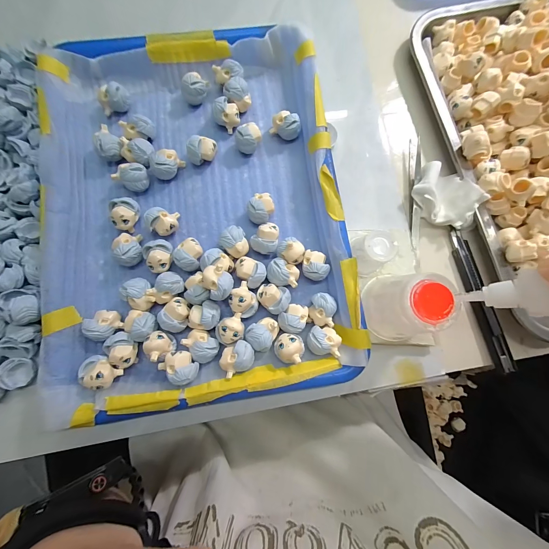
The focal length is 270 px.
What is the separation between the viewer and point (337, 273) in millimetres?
228

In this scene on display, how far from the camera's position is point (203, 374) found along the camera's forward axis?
0.21m

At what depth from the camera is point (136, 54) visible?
254 millimetres

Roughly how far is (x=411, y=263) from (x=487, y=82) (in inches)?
7.44

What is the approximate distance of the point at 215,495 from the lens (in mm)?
211

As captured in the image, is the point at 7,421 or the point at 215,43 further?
the point at 215,43

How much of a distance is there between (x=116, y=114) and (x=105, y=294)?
0.18m

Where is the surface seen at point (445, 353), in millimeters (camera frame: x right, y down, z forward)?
(157, 73, 244)

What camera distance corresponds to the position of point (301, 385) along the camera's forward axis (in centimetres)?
21.0

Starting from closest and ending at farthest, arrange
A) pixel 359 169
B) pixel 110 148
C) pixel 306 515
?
1. pixel 306 515
2. pixel 110 148
3. pixel 359 169

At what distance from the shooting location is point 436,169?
9.91 inches

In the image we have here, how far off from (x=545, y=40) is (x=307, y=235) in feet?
0.95

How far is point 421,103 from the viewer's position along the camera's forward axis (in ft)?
0.93

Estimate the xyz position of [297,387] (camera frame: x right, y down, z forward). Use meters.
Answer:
(0.018, 0.090, 0.210)

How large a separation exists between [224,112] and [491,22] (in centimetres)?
30.0

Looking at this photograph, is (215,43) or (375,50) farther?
(375,50)

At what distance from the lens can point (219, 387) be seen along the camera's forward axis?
0.670ft

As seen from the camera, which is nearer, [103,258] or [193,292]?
[193,292]

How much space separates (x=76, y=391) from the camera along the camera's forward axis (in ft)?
0.67

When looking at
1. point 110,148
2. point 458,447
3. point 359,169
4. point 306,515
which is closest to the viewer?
point 306,515

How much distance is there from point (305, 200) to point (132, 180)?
157 millimetres

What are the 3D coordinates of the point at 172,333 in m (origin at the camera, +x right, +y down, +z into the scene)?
(-0.087, 0.051, 0.227)

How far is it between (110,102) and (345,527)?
414 mm
